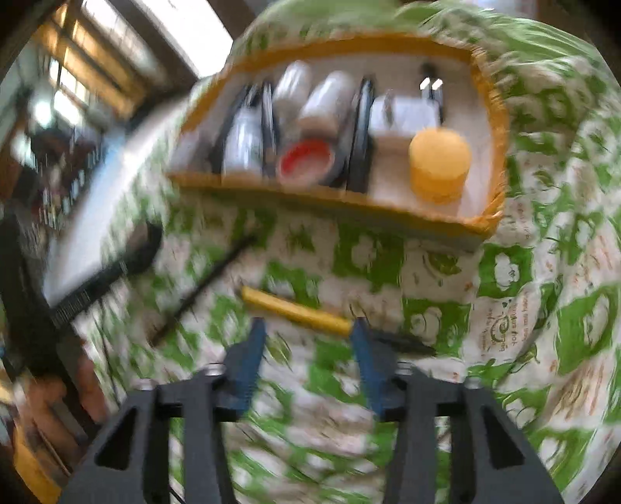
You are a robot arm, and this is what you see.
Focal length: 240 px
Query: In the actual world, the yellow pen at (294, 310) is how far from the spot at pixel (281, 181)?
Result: 3.6 inches or so.
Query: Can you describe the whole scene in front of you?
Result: An open box holding small containers, pen-like items and a roll of tape sits on a patterned cloth. A couple of slim, pen-like objects lie on the cloth outside the box, and my gripper's dark fingers reach in from the bottom of the view.
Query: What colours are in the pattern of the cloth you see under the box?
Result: The cloth is patterned in green and white.
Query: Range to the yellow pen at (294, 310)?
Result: About 5.6 inches from the camera.
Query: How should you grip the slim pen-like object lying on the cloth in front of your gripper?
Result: Gently, around its middle.
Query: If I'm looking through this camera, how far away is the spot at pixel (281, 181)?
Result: 6.5 inches or so.
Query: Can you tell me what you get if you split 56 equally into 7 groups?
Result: Each group gets 8.
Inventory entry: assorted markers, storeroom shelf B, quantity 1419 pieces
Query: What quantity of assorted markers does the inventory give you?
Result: 1419 pieces
